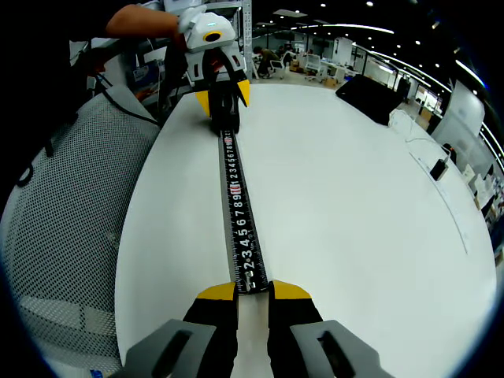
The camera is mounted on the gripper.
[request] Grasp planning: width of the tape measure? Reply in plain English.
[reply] Best guess: 27 millimetres.
